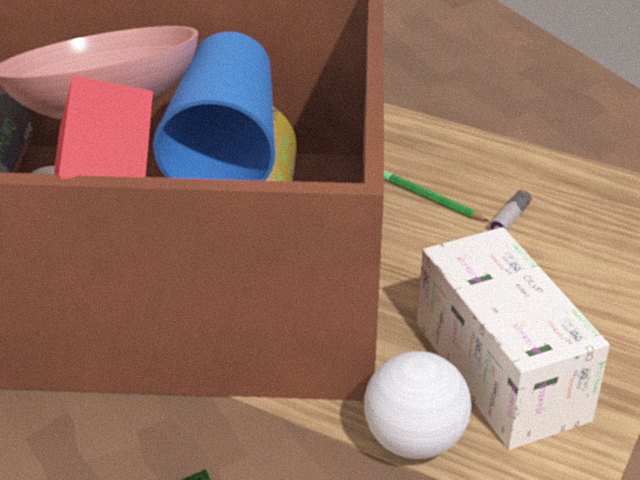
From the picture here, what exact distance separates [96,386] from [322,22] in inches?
13.54

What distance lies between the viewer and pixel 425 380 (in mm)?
694

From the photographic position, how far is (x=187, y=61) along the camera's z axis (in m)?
0.816

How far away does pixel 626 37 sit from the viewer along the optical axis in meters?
3.011

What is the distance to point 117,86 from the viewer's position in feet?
2.362

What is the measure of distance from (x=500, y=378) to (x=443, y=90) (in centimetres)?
43.6

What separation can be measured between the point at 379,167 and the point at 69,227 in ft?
0.620

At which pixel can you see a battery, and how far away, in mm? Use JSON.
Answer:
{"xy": [511, 210], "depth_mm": 915}

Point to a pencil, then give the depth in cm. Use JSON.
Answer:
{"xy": [433, 196], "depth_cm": 94.3}

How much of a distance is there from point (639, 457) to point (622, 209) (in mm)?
267

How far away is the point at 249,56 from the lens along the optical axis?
2.697ft

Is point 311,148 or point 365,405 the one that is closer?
point 365,405

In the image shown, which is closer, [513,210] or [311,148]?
[513,210]

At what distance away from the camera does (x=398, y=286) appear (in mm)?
863

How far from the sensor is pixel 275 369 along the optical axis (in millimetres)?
755

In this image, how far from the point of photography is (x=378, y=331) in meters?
0.823

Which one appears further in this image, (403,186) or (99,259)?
(403,186)

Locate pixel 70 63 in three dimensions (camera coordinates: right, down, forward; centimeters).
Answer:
(-19.3, -13.7, 89.0)

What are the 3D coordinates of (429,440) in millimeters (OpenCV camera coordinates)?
(66, 121, 693)
